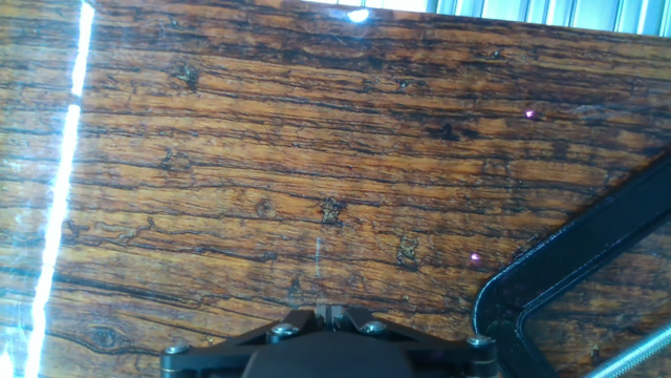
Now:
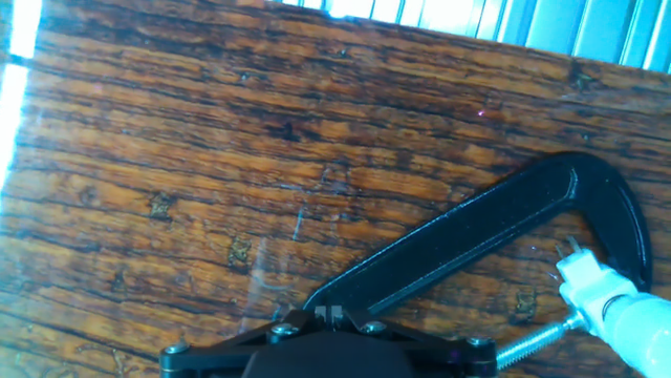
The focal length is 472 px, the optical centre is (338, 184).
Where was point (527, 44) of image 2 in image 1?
[665, 34]
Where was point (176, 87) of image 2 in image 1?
[341, 100]
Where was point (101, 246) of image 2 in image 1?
[277, 254]
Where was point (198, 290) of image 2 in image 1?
[371, 289]
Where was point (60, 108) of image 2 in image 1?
[234, 128]
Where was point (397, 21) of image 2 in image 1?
[544, 21]
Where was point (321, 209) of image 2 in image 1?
[483, 203]
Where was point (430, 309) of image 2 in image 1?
[595, 290]
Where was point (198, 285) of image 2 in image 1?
[370, 284]
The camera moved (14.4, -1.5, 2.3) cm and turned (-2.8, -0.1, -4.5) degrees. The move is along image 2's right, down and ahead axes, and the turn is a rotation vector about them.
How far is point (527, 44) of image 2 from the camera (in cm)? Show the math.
In image 1: (665, 34)
Lens distortion: small
Corrected for the turn = (665, 34) rotated by (2.8, 0.1, 4.5) degrees = (683, 35)
Disparity in x = 683 - 527 = 156 px
Pixels from centre = 683 - 338 = 345 px
Depth = (focal length * move right - pixels from centre * move ahead) / disparity = (472 * 14.4 - 345 * 2.3) / 156 = (6796.8 - 793.5) / 156 = 6003.3 / 156 = 38.5 cm
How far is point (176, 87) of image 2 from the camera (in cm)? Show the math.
In image 1: (341, 100)
Lens distortion: small
Corrected for the turn = (341, 100) rotated by (2.8, 0.1, 4.5) degrees = (349, 77)
Disparity in x = 349 - 176 = 173 px
Pixels from centre = 349 - 338 = 11 px
Depth = (focal length * move right - pixels from centre * move ahead) / disparity = (472 * 14.4 - 11 * 2.3) / 173 = (6796.8 - 25.3) / 173 = 6771.5 / 173 = 39.1 cm
